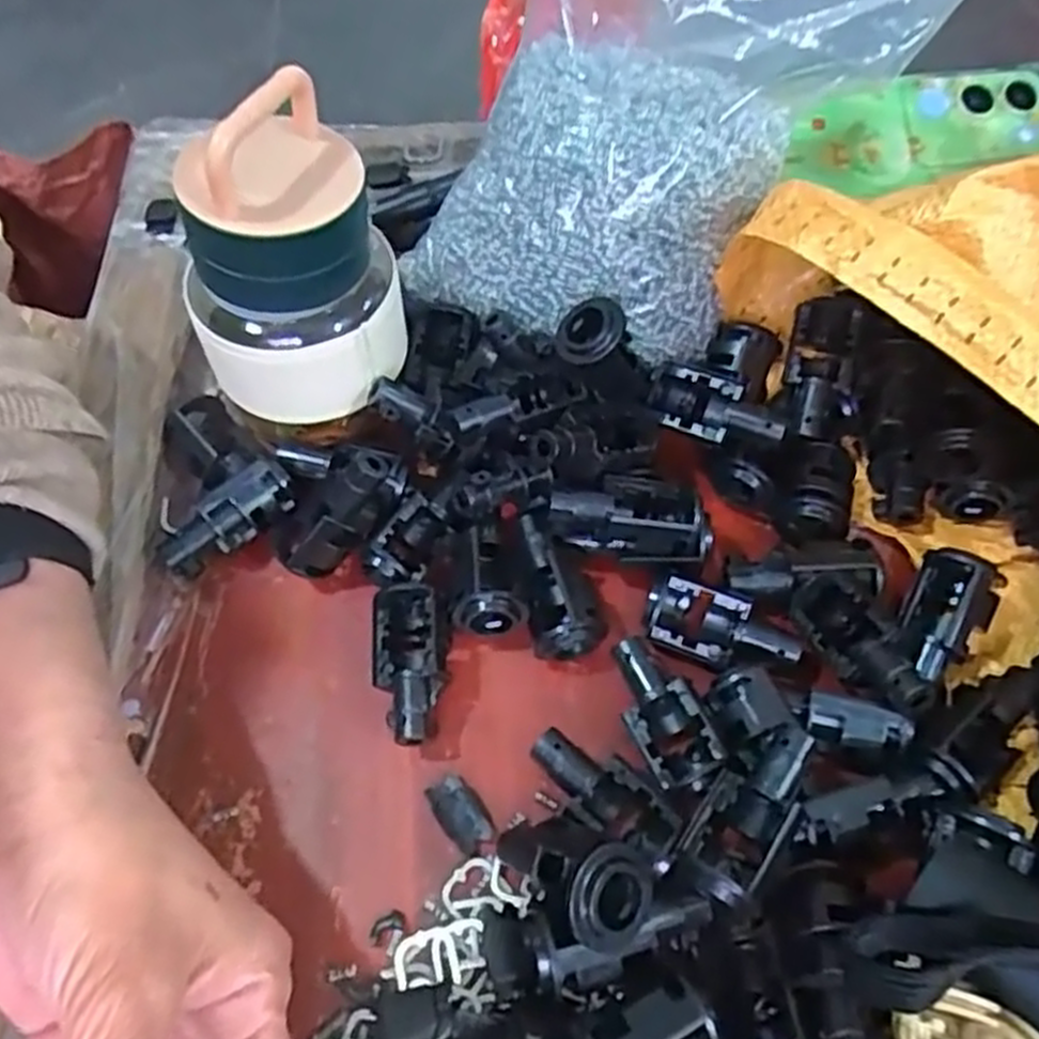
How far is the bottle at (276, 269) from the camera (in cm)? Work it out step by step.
Edge pixels: (235, 106), (341, 421)
Real size ~ 11.9 cm
Size in pixels = sqrt((341 - 235)**2 + (421 - 106)**2) = 332 px
Focal length ~ 830 px
Depth = focal length * real size / size in pixels = 830 * 11.9 / 332 = 29.8 cm
